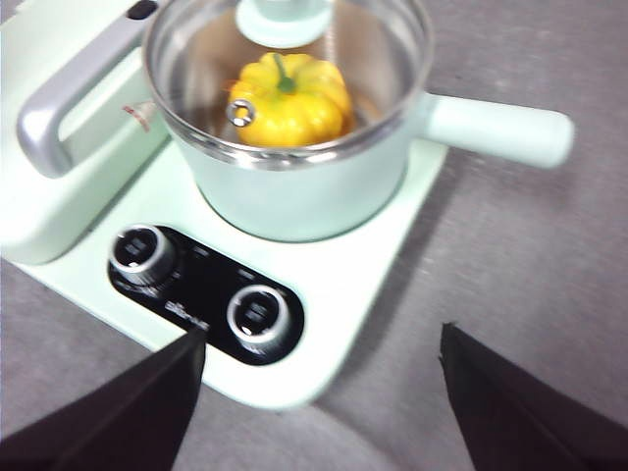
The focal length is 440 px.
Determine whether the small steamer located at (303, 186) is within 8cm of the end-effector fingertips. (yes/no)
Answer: no
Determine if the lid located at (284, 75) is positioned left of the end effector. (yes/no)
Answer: yes
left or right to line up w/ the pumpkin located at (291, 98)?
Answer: The answer is left.
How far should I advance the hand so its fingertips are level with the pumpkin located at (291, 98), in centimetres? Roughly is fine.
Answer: Something like 18cm.
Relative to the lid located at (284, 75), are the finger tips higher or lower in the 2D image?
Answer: In the 2D image, the finger tips appear lower than the lid located at (284, 75).
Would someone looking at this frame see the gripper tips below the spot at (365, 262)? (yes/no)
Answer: Yes.
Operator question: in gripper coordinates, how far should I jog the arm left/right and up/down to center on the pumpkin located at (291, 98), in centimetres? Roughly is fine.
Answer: It's 2cm to the left and 5cm up.
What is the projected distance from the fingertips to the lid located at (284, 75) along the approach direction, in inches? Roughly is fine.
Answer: 7in from the fingertips.
